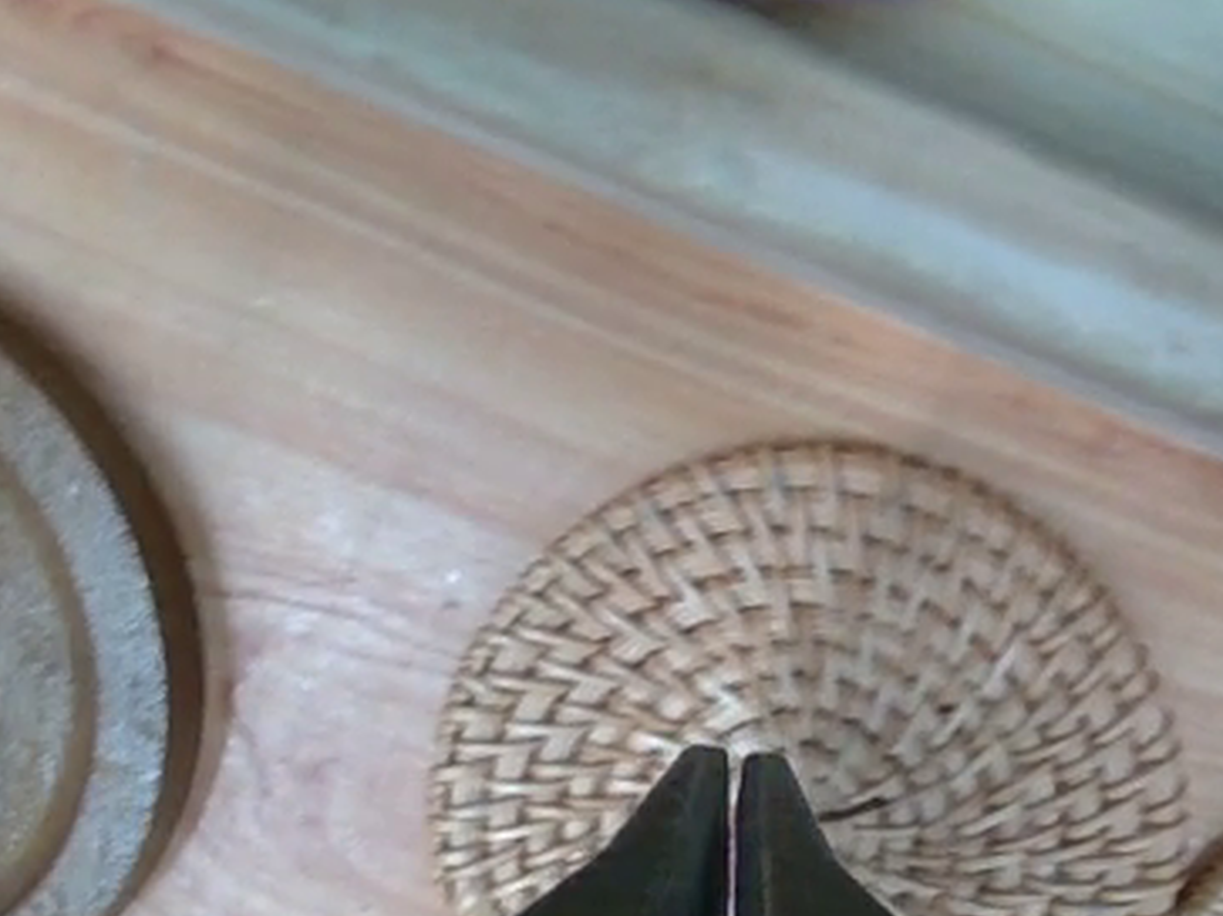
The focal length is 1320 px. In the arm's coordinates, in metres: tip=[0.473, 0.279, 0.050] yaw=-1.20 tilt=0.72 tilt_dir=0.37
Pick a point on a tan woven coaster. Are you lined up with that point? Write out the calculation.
Tan woven coaster: at (847, 607)
Going straight down, the gripper lands at: (739, 735)
Error right in the picture ≈ 0.014 m
Error up in the picture ≈ 0.017 m
Picture right, in the arm's axes = (cos(yaw), sin(yaw)) = (cos(-1.20), sin(-1.20)) = (0.362, -0.932)
Picture up, in the arm's axes = (-sin(yaw), cos(yaw)) = (0.932, 0.362)
Move = error right × picture right + error up × picture up = 0.014 × (0.362, -0.932) + 0.017 × (0.932, 0.362) = (0.021, -0.007) m
Target = tip + move = (0.473, 0.279) + (0.021, -0.007) = (0.494, 0.272) m
Length of the move = √(0.021² + (-0.007)²) = 0.022 m
Lined up (within 0.02 m)? 0.022 ≥ 0.02, so no
